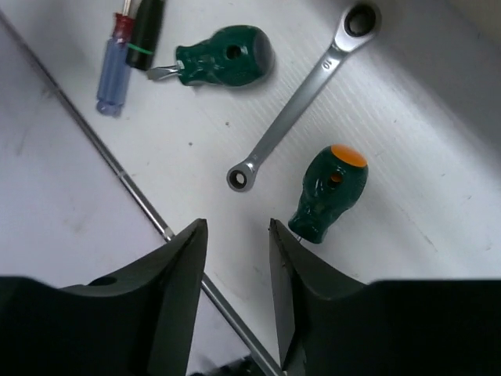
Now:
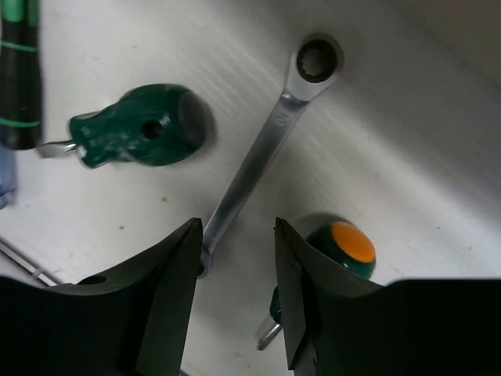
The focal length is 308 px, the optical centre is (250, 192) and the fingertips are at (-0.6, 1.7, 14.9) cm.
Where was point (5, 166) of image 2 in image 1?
[120, 83]
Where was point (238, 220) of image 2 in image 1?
[278, 147]
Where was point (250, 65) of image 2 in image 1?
[310, 23]
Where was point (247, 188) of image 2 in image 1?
[290, 121]
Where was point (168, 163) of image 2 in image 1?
[238, 85]
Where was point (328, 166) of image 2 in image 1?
[357, 109]
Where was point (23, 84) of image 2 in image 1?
[151, 21]
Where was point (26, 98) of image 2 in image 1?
[150, 32]
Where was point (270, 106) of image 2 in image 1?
[320, 55]
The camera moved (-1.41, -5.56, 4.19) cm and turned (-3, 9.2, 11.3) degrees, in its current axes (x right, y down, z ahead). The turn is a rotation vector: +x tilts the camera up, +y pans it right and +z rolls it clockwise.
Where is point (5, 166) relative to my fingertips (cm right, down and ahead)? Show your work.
Same point in image 1: (120, 83)
Lens distortion: small
Corrected for the turn = (120, 83) rotated by (3, -9.2, -11.3) degrees = (30, 90)
Parallax in y = 90 - 166 = -76 px
Pixels from centre = 90 - 192 = -102 px
Depth = (focal length * move down - pixels from centre * move ahead) / parallax = (308 * (-5.56) - (-102) * 4.19) / (-76) = (-1712.48 - (-427.38)) / (-76) = -1285.1 / (-76) = 16.9 cm
Right of the camera: about -13.7 cm
Down from the camera: about -1.5 cm
From the fingertips = (right, down, depth) - fingertips = (-13.7, -1.5, 16.9) - (-0.6, 1.7, 14.9) = (-13.1, -3.2, 2.0) cm
Between the fingers? no
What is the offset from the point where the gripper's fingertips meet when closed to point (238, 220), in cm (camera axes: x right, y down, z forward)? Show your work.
Same point in image 1: (278, 147)
Lens distortion: small
Corrected for the turn = (278, 147) rotated by (3, -9.2, -11.3) degrees = (218, 131)
Parallax in y = 131 - 220 = -89 px
Pixels from centre = 131 - 192 = -61 px
Depth = (focal length * move down - pixels from centre * move ahead) / parallax = (308 * (-5.56) - (-61) * 4.19) / (-89) = (-1712.48 - (-255.59)) / (-89) = -1456.89 / (-89) = 16.4 cm
Right of the camera = (x - centre x) * depth / focal length = (238 - 250) * 16.4 / 308 = -0.6 cm
Down from the camera = (y - centre y) * depth / focal length = (220 - 192) * 16.4 / 308 = 1.5 cm
From the fingertips = (right, down, depth) - fingertips = (-0.6, 1.5, 16.4) - (-0.6, 1.7, 14.9) = (0.0, -0.2, 1.5) cm
Between the fingers? maybe
